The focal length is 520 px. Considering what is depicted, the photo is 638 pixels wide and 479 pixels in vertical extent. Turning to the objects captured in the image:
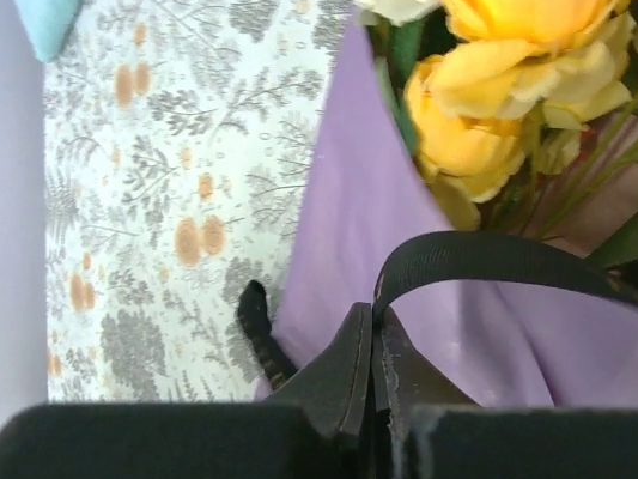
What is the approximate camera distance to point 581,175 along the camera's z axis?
0.179 meters

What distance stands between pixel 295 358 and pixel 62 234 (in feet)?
1.548

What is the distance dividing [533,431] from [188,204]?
0.418m

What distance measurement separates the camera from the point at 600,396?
167 mm

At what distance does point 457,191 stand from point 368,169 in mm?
59

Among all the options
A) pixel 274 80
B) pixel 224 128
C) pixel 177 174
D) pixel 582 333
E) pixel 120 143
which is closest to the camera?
pixel 582 333

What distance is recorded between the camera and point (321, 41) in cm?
30.4

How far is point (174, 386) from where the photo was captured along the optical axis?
0.467 m

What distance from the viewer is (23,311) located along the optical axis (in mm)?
768

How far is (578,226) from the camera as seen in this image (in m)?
0.183

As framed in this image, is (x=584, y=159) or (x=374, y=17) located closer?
(x=584, y=159)

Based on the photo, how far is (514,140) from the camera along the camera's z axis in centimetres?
16.9

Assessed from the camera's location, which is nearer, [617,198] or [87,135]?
[617,198]

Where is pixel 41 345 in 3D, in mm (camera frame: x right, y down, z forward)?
(-400, 154, 793)

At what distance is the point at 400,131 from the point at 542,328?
0.297 feet

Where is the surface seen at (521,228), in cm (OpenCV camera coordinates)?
(8.0, -0.5, 19.6)

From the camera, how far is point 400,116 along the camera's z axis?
19.5 centimetres

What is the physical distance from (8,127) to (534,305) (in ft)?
2.418

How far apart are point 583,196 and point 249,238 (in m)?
0.238

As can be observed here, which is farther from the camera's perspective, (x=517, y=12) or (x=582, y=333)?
(x=582, y=333)

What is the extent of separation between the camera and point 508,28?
13.8 centimetres

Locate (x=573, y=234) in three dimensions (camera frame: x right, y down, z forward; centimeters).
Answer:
(9.6, -0.2, 18.5)

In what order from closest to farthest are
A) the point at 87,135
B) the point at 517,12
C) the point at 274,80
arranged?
the point at 517,12 < the point at 274,80 < the point at 87,135
